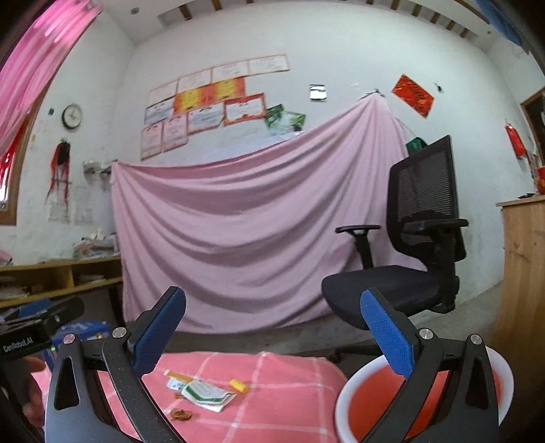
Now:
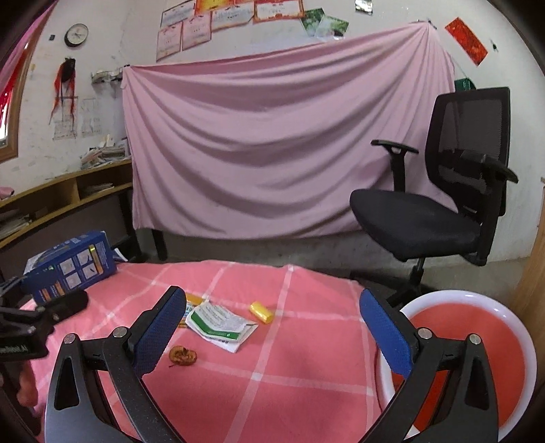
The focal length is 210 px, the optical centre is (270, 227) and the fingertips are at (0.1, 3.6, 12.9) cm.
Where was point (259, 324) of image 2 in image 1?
[237, 393]
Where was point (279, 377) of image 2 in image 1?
[251, 424]
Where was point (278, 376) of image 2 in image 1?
[251, 423]
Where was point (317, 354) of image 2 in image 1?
[281, 409]
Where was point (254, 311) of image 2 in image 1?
[233, 385]
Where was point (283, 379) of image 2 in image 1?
[254, 425]
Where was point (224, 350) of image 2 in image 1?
[212, 410]
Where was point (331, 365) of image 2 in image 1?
[293, 415]
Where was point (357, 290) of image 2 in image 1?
[321, 364]
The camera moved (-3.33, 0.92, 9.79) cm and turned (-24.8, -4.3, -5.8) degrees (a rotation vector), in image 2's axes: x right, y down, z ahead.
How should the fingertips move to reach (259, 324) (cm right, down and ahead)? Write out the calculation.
Match in image 1: (237, 393)
Lens distortion: too large to triangulate
Estimated depth: about 22.4 cm
Right of the camera: about -1.2 cm
Down from the camera: about 11.2 cm
Offset = (right, down, depth) - fingertips = (-1.2, 11.2, 22.4) - (0.1, 3.6, 12.9) = (-1.3, 7.6, 9.5) cm
Would closing now pinch that exact spot? no
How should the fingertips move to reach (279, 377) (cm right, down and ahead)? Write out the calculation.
Match in image 1: (251, 424)
Lens distortion: too large to triangulate
Estimated depth: about 14.9 cm
Right of the camera: about 0.8 cm
Down from the camera: about 13.1 cm
Offset = (right, down, depth) - fingertips = (0.8, 13.1, 14.9) - (0.1, 3.6, 12.9) = (0.7, 9.5, 2.0) cm
Would closing now pinch that exact spot? no
